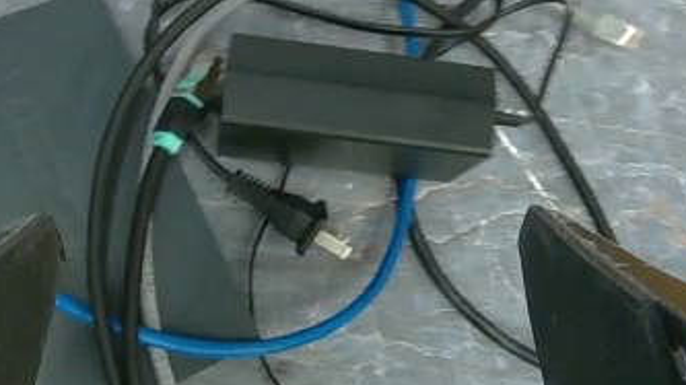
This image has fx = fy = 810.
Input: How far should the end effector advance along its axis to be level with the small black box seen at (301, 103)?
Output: I'd say 11.9 centimeters.
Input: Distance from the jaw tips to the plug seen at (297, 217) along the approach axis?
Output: 10.4 centimeters ahead.
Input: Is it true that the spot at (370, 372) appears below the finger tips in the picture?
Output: Yes.
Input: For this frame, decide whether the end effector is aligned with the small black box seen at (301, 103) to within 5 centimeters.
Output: No
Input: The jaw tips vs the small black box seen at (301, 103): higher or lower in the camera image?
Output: The jaw tips are lower in the camera image.
